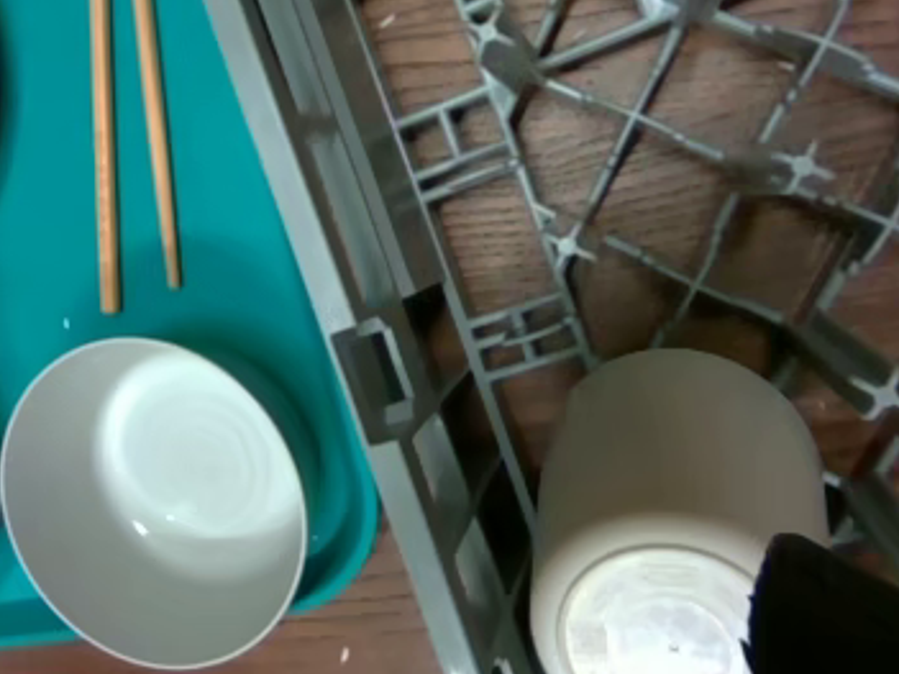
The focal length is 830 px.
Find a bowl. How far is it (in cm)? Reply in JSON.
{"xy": [152, 493], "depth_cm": 33.4}
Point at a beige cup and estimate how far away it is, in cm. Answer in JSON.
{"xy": [682, 470], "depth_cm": 17.4}
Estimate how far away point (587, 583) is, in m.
0.163
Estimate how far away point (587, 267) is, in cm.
27.6
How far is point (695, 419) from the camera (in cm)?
19.3
